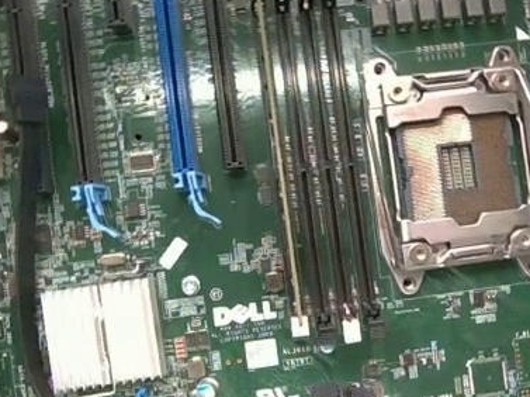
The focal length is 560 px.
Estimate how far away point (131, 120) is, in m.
0.236
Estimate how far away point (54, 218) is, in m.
0.233
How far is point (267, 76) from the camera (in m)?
0.238
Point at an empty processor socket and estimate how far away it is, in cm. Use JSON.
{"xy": [464, 171], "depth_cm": 24.2}
